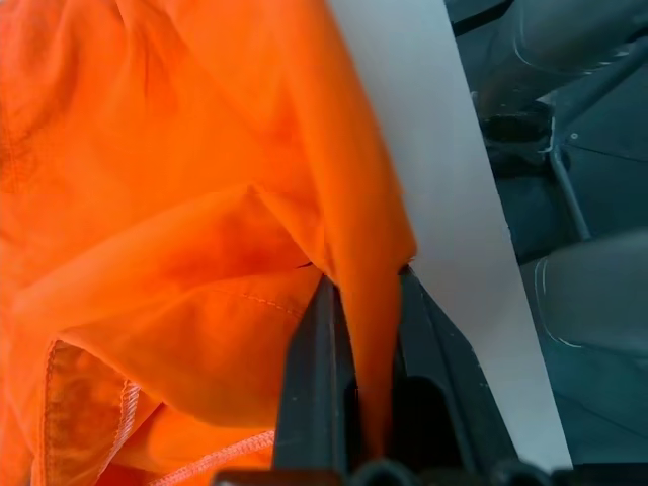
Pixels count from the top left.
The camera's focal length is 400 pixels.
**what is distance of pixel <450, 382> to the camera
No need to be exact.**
~62 mm.

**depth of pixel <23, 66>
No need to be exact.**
~158 mm.

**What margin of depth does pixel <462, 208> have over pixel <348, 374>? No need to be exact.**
~110 mm.

